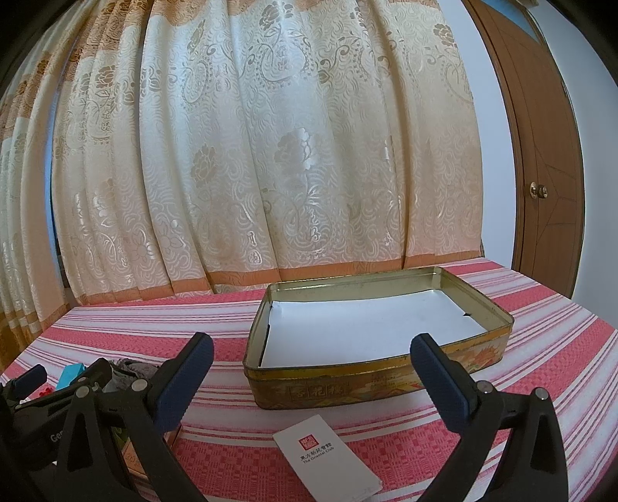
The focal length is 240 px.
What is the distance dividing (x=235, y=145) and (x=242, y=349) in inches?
13.70

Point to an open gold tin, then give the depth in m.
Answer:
(377,373), 0.181 m

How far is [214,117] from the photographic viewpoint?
1.167 ft

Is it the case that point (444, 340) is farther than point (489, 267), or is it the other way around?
point (489, 267)

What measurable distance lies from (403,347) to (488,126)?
2.363ft

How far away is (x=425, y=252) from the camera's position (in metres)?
0.51

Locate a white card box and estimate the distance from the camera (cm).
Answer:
(326, 458), 12.0 cm

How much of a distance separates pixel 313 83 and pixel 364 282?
378mm

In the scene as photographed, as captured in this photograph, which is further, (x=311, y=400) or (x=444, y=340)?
(x=444, y=340)

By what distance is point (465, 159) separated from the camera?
0.42 metres

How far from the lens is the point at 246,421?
0.18 m

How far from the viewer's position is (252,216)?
16.94 inches

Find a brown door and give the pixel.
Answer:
(541, 155)

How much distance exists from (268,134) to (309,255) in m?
0.26

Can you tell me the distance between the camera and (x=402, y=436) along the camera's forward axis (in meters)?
0.15

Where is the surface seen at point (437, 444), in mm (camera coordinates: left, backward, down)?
(-102, -131, 145)

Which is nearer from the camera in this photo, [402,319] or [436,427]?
[436,427]

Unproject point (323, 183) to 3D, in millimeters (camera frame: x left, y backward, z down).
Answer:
(-22, -426, -154)

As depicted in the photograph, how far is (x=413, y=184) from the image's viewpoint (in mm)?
430

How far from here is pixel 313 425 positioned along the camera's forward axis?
0.488 ft
